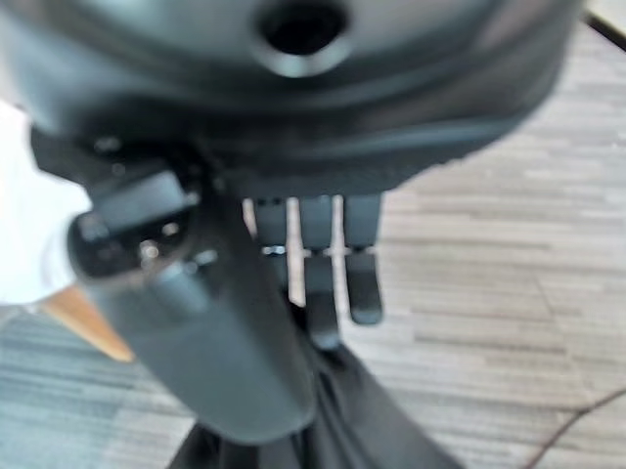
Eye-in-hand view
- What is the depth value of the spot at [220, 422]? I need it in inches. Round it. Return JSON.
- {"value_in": 3}
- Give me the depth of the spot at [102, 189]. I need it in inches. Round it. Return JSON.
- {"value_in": 2}
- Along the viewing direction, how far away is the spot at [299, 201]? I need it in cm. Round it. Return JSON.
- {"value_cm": 11}
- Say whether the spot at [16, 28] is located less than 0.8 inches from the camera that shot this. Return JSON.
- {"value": false}
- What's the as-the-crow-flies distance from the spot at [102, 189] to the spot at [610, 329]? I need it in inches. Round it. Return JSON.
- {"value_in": 34}
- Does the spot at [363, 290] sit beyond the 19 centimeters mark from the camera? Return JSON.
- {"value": false}
